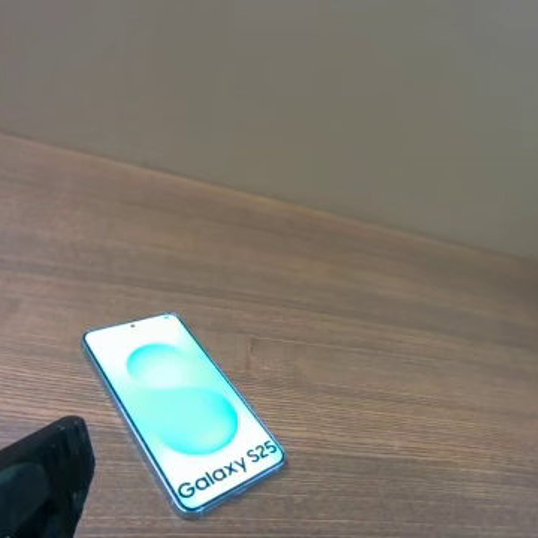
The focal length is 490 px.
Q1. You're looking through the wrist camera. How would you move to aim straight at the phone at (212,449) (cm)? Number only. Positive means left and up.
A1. (+6.7, -14.2)

